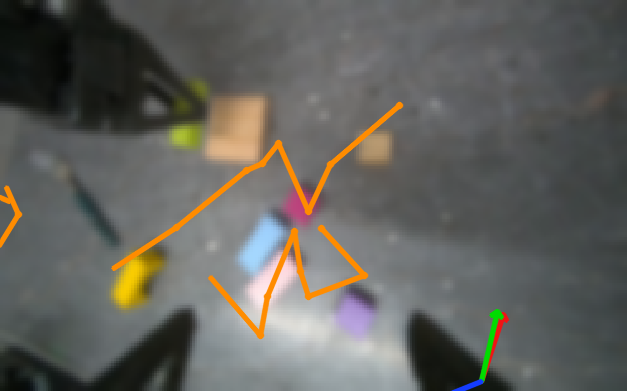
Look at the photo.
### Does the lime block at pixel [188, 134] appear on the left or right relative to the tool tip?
left

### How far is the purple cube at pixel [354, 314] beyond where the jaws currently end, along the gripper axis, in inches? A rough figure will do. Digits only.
3

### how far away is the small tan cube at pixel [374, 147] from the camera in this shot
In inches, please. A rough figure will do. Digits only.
8

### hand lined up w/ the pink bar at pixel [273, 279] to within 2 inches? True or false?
false

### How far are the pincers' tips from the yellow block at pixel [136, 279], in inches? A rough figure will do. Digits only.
10

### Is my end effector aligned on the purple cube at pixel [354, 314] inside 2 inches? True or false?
false

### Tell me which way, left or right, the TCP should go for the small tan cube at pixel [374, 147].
right

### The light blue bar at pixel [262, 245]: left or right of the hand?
left

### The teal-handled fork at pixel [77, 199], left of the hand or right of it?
left

